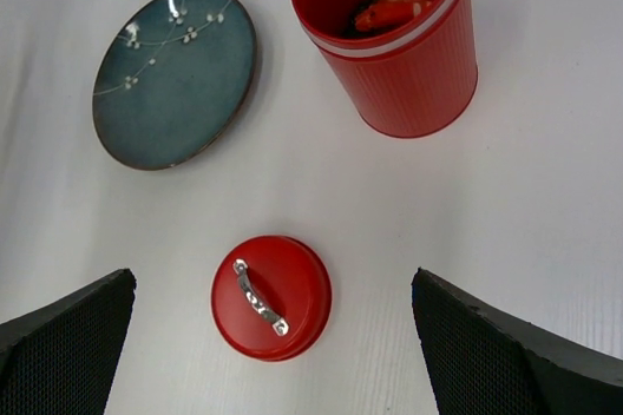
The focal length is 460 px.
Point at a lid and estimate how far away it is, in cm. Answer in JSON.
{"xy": [271, 284], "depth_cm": 39.1}
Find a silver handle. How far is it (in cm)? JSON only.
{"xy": [279, 323], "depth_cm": 37.8}
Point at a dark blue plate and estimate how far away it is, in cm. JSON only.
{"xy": [177, 70], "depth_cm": 50.8}
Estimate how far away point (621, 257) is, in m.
0.31
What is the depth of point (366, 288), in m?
0.38
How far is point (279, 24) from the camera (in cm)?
47.5
